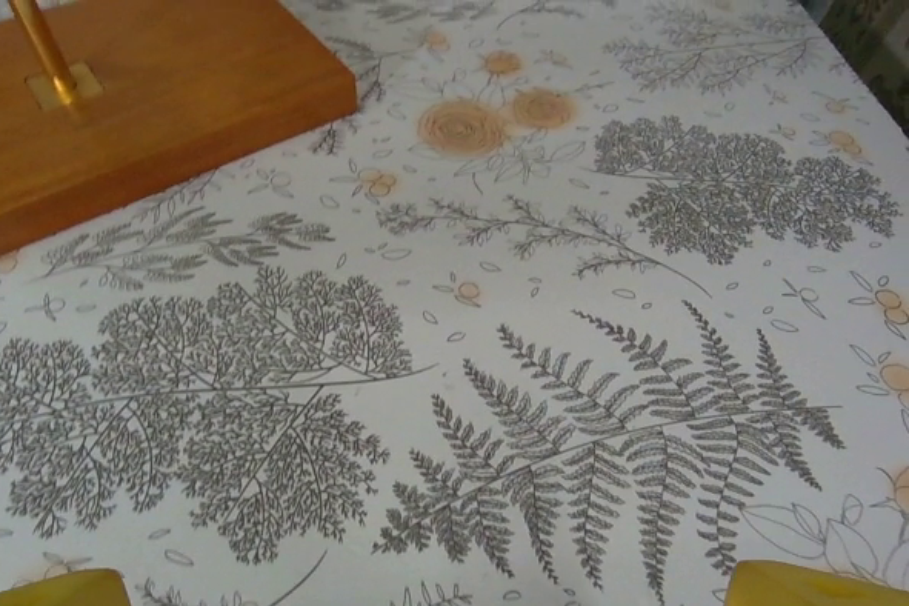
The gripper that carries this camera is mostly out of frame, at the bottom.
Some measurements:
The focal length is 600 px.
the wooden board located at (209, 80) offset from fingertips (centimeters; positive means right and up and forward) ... (-9, 8, 21)
